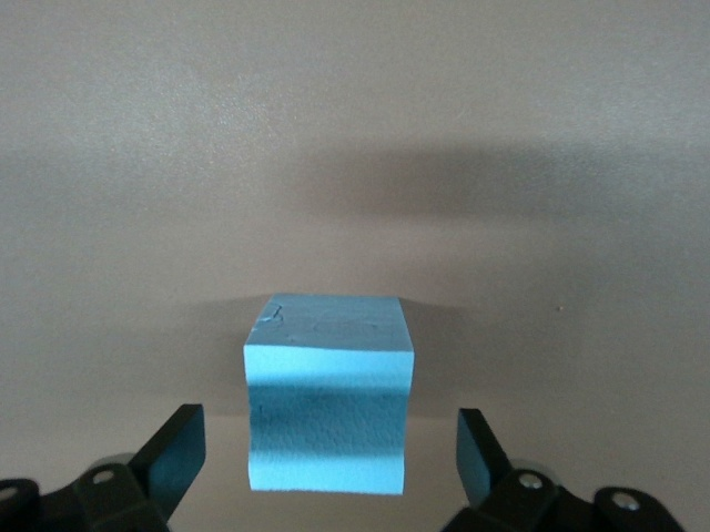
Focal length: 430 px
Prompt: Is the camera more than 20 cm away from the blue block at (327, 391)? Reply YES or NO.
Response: NO

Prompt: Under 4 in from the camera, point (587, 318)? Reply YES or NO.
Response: NO

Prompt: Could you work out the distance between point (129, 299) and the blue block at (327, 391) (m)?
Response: 0.119 m

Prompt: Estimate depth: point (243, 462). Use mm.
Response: 225 mm

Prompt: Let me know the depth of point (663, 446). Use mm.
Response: 225 mm

